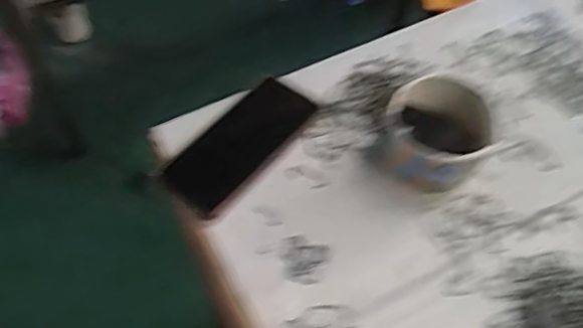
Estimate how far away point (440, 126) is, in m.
0.503
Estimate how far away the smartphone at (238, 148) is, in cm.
57.1
